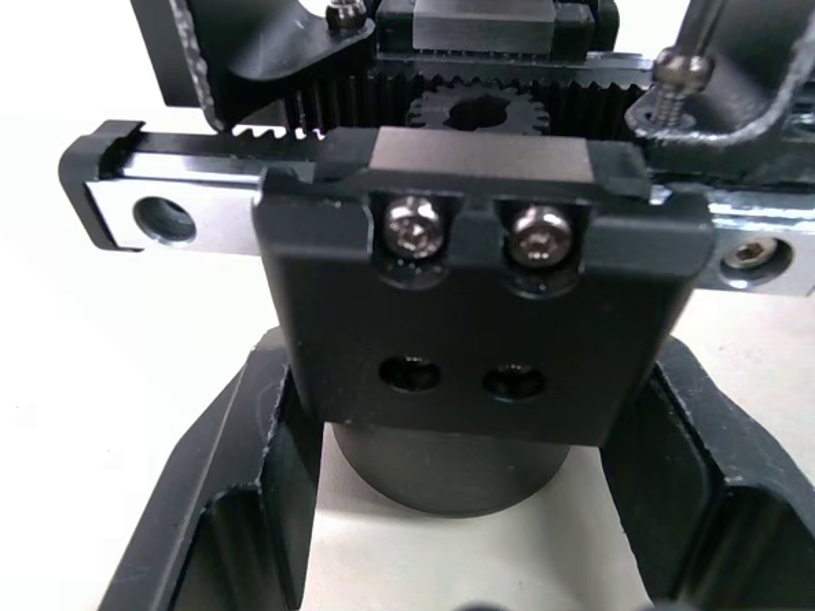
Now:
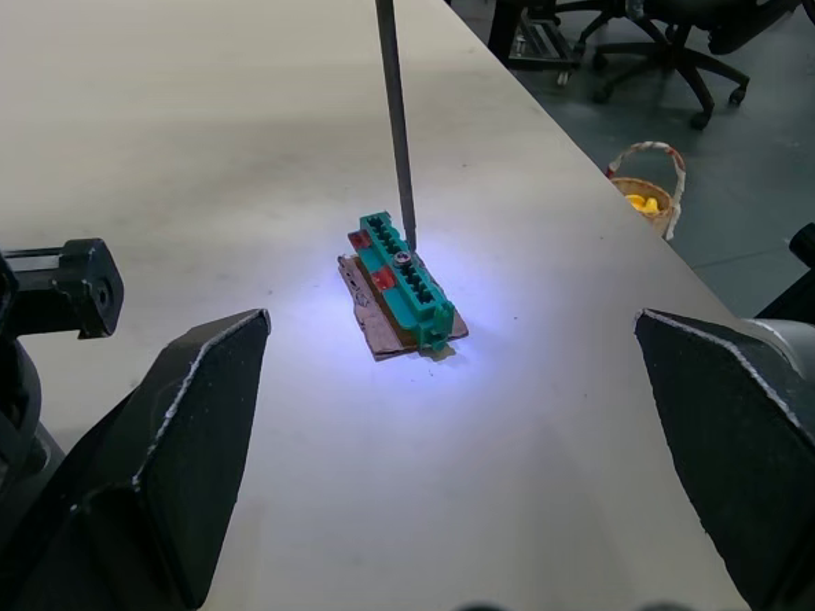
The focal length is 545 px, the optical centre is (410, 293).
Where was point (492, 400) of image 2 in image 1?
out of view
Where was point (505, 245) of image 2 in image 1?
out of view
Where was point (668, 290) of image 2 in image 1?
out of view
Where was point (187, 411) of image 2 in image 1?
on the gripper
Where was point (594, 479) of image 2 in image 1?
out of view
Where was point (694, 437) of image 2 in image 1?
on the gripper
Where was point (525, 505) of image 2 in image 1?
out of view
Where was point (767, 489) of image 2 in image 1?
on the gripper
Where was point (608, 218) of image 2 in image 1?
out of view
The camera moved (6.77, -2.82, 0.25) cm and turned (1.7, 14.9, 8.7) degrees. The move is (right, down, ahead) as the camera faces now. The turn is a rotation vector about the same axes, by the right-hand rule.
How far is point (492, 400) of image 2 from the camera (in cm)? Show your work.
Same point in image 1: out of view, so can't triangulate
Estimated depth ~ 14.3 cm
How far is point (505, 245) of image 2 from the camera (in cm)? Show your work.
Same point in image 1: out of view, so can't triangulate
Estimated depth ~ 18.6 cm
